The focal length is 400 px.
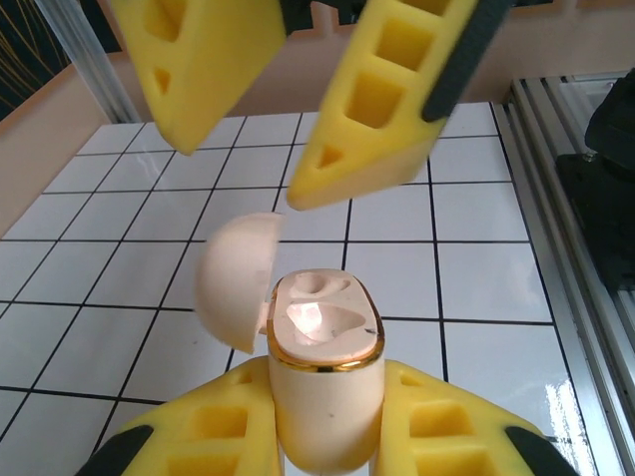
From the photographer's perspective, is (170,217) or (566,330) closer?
(566,330)

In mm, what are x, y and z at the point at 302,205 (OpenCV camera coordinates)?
(-4, -8, 98)

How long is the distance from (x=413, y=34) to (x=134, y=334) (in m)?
0.425

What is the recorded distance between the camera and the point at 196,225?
52.0cm

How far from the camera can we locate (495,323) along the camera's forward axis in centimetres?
36.5

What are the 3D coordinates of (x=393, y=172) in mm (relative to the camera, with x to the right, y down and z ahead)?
(19, -16, 96)

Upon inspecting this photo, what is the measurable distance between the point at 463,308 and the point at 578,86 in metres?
0.454

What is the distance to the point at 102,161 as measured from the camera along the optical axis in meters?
0.665

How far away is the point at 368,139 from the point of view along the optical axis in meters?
0.085

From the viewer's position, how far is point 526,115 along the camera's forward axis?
58.0 cm

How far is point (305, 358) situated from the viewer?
0.066 meters

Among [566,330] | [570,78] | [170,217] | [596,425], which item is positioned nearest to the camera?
[596,425]

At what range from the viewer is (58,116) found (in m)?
0.660

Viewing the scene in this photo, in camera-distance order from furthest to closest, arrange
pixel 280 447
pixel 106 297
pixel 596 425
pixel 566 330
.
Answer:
pixel 106 297, pixel 566 330, pixel 596 425, pixel 280 447

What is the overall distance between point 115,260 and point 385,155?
495mm

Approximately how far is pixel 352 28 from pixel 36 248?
0.568 m

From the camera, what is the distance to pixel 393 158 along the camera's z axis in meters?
0.087

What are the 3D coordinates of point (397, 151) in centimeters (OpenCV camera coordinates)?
(1.7, -1.9, 8.5)

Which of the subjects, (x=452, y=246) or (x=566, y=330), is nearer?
(x=566, y=330)

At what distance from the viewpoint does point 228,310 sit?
7.5 cm

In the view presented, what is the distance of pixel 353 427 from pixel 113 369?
0.399m

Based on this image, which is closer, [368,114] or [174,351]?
[368,114]

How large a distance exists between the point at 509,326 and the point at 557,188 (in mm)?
208
